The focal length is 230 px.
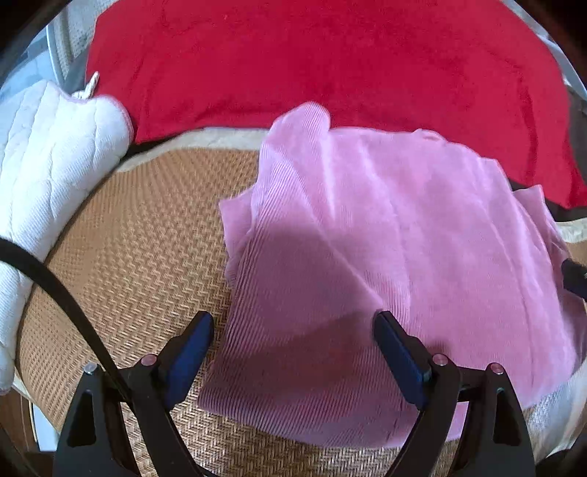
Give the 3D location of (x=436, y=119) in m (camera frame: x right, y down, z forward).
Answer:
(0.232, -0.214, 0.266)

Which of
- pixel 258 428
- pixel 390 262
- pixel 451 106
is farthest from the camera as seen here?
pixel 451 106

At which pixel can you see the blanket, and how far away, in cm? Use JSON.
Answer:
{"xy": [312, 62], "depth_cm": 26.1}

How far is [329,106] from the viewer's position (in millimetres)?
288

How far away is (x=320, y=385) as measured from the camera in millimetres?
100

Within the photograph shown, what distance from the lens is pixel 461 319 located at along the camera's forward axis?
114mm

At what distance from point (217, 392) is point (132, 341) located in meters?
0.08

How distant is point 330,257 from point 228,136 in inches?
9.83

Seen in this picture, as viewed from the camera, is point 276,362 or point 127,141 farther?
point 127,141

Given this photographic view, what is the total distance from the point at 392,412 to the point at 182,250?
0.18 m

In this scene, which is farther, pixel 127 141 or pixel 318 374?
pixel 127 141

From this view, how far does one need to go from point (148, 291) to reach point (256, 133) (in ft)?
0.81

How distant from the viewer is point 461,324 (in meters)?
0.11

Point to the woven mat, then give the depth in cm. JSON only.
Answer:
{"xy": [140, 237], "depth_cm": 17.5}

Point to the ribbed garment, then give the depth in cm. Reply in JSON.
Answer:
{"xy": [385, 257], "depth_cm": 14.2}

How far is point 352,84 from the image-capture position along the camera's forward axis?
0.885 ft

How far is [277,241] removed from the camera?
132 mm

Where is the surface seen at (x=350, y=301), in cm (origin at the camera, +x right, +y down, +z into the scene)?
(3.2, 2.8, 12.3)

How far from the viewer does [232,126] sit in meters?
0.30

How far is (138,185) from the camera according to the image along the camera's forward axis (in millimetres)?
229
